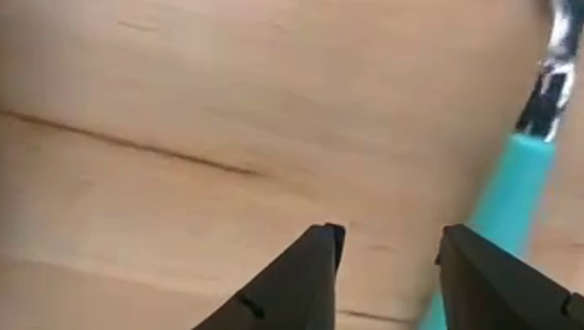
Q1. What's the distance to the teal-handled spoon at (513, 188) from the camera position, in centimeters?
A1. 12.8 cm, roughly.

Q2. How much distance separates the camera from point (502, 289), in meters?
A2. 0.074 m.

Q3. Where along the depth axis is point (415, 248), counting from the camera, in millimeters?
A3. Maybe 146 mm.

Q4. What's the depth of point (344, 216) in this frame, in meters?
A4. About 0.144 m.

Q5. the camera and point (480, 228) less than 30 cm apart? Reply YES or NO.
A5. YES

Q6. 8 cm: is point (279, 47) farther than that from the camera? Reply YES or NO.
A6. YES

